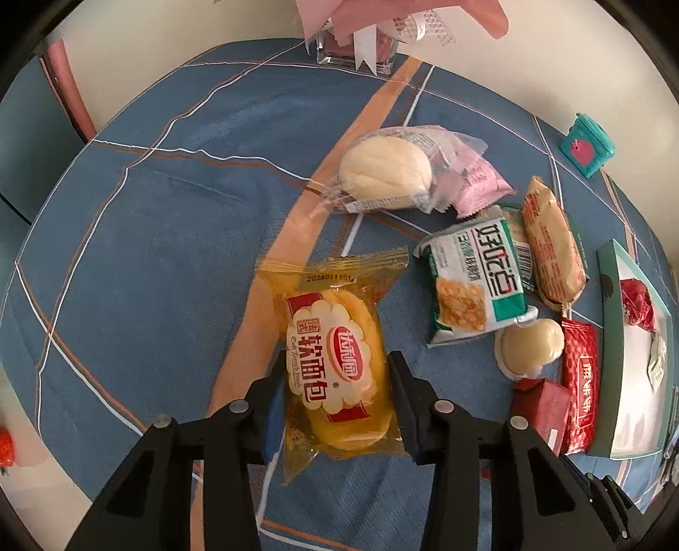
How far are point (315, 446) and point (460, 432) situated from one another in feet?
0.189

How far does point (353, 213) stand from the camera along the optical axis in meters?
0.171

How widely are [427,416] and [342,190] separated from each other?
13.0 cm

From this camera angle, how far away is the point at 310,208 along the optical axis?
17.0 cm

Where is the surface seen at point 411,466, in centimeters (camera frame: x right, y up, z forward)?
(4.2, -10.0, 12.0)

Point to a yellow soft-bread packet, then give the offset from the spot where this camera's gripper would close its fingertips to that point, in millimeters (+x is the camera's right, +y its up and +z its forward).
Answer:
(335, 356), offset (-1, 11, -38)

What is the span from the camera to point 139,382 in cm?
12.1

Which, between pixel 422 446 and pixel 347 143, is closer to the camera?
pixel 422 446

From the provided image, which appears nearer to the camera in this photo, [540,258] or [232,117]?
[540,258]

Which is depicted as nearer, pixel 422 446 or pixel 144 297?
pixel 422 446

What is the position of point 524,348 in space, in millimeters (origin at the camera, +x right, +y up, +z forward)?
(112, -35, 125)

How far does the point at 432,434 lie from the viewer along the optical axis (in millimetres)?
68

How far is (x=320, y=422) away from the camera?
88mm

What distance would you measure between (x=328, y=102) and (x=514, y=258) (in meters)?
0.231

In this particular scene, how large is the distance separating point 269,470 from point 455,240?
165 millimetres

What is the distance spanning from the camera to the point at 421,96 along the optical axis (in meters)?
0.237

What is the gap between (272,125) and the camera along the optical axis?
0.201 metres

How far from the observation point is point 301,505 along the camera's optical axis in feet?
0.354
